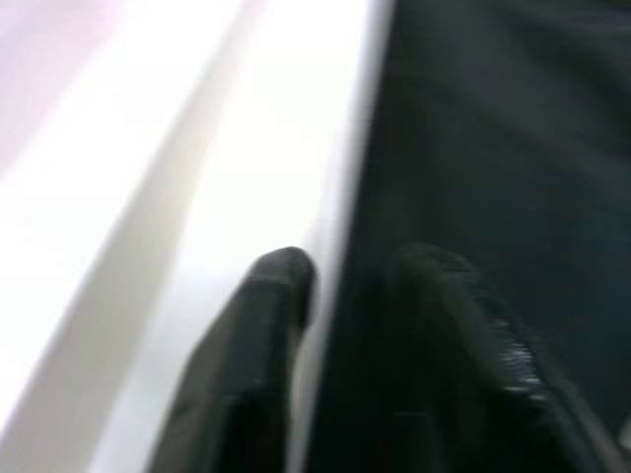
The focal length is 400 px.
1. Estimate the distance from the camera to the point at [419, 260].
8.3 cm
